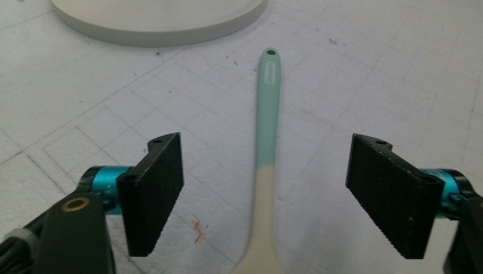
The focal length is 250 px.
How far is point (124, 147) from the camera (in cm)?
13.5
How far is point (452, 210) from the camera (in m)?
0.066
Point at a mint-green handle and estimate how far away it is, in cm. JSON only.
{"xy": [269, 65], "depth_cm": 17.8}
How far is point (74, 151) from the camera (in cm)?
13.1
